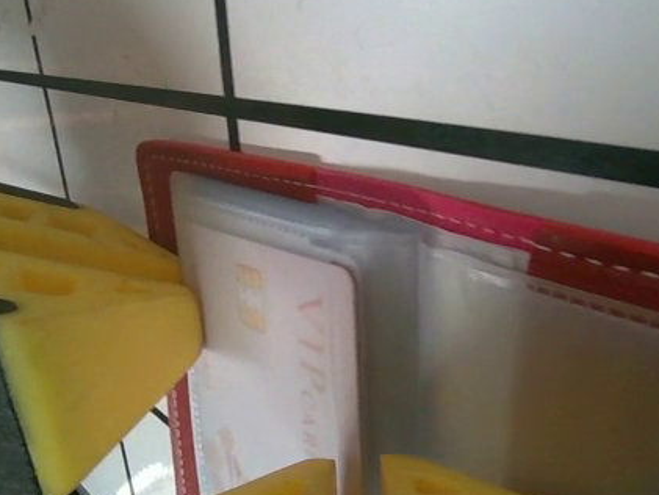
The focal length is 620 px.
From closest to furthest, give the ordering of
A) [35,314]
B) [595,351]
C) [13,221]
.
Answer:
1. [595,351]
2. [35,314]
3. [13,221]

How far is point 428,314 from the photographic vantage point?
90 mm

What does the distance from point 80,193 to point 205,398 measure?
0.090 meters

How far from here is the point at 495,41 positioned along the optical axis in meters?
0.073

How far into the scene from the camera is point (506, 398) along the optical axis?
0.084 meters

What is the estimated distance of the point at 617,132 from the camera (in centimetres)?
6.5

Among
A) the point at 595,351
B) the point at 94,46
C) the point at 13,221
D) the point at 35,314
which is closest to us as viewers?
the point at 595,351

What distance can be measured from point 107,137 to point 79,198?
3.8 cm

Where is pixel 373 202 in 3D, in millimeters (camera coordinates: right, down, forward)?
(7, -7, 94)

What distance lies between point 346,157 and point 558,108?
0.120 feet

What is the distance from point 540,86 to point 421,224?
0.026 m

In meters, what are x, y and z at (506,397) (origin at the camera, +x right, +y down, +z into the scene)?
(0.024, 0.021, 0.084)

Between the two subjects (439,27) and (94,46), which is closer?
(439,27)

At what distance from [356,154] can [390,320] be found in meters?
0.026

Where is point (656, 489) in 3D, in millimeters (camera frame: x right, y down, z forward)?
(39, 29, 72)

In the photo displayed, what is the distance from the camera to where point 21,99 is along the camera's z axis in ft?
0.679

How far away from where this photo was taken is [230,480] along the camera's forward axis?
0.134 meters

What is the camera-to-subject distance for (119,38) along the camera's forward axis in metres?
0.143

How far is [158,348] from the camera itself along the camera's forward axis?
115mm

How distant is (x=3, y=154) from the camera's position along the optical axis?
241mm

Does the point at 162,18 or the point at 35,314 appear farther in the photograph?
the point at 162,18

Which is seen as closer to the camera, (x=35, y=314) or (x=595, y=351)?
(x=595, y=351)

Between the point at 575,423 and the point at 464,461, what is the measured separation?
2.2 cm
